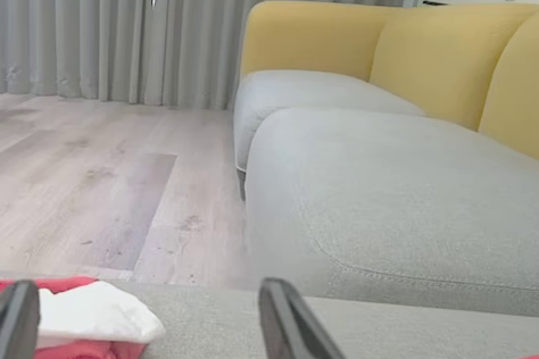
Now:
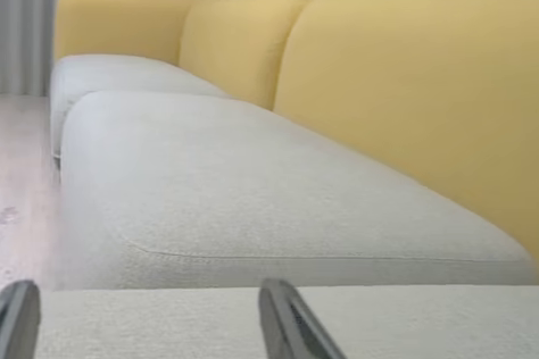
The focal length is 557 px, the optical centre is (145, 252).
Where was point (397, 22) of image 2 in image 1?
out of view
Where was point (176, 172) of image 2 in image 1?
[379, 192]
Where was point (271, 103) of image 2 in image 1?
[475, 124]
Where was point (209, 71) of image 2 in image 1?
[405, 87]
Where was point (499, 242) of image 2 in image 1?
out of view
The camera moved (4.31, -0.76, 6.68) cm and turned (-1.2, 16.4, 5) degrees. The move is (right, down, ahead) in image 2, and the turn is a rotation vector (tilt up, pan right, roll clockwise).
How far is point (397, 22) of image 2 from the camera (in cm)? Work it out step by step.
In image 1: out of view, so can't triangulate
Estimated depth ≈ 108.5 cm
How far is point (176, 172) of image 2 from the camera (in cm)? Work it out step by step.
In image 1: (379, 192)
Lens distortion: small
Without the rotation = (379, 192) rotated by (1.2, -16.4, -5) degrees = (202, 173)
Parallax in x = 202 - 176 = 26 px
Pixels from centre = 202 - 145 = 57 px
Depth = (focal length * move right - pixels from centre * move ahead) / parallax = (557 * 4.31 - 57 * 6.68) / 26 = (2400.67 - 380.76) / 26 = 2019.91 / 26 = 77.7 cm
